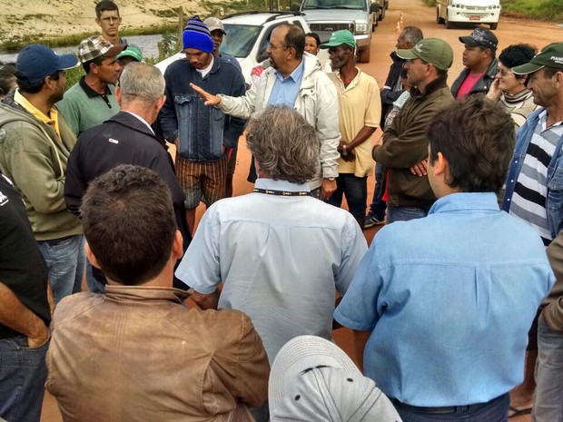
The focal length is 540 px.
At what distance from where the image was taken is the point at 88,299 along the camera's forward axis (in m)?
1.60

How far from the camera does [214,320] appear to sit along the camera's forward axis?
1.55 metres

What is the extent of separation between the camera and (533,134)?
123 inches

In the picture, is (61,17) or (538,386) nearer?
(538,386)

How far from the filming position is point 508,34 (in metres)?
22.3

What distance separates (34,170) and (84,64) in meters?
1.40

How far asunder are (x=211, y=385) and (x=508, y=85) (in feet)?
11.3

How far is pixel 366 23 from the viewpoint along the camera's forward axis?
1522 centimetres

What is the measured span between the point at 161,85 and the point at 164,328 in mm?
1994

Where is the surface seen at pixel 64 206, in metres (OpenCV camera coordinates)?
(-1.30, -0.03, 3.22)

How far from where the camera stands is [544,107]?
3.09 metres

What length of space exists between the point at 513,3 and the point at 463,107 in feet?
113

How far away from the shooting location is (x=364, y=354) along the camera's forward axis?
2.00m

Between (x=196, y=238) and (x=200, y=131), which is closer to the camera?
(x=196, y=238)

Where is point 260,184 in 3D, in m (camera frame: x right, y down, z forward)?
(-0.09, -0.11, 2.28)

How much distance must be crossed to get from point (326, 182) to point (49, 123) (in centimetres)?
204

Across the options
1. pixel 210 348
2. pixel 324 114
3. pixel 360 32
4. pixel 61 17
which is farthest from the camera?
pixel 61 17

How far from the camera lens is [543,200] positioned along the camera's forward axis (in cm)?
303

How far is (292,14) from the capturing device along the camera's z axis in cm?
1284

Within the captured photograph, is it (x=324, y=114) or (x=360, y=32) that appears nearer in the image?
(x=324, y=114)

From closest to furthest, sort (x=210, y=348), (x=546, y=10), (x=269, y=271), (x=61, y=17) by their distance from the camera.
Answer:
(x=210, y=348) < (x=269, y=271) < (x=546, y=10) < (x=61, y=17)

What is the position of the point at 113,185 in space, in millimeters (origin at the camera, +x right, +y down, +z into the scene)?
(-513, -78, 1649)

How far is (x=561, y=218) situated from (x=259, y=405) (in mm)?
2077
